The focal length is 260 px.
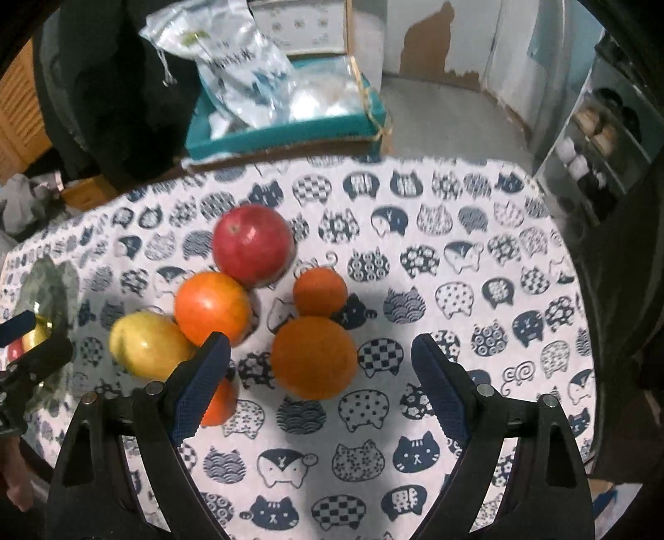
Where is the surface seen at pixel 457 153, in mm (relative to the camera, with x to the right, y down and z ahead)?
(556, -468, 857)

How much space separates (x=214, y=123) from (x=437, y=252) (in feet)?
1.571

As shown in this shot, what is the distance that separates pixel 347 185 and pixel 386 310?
0.446 ft

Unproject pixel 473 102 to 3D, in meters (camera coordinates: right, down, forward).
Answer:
(0.896, -0.978, 1.071)

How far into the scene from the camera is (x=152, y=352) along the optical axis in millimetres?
155

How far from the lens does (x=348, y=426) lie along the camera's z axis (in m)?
0.179

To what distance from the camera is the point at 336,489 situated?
0.146 meters

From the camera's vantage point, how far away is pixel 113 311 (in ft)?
0.693

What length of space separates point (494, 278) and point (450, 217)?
8.2 centimetres

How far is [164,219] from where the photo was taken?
0.868 feet

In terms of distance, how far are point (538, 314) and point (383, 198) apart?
0.210 meters

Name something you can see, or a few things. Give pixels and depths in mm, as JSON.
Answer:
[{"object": "red apple", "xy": [252, 245], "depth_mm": 192}, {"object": "large orange", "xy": [313, 357], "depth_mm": 163}]

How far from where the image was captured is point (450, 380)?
0.249 feet

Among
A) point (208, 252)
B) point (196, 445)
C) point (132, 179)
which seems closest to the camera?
point (196, 445)

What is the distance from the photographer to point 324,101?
382mm

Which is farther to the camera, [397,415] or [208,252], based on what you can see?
[208,252]

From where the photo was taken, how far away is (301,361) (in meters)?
0.163

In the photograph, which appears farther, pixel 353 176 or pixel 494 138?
pixel 494 138
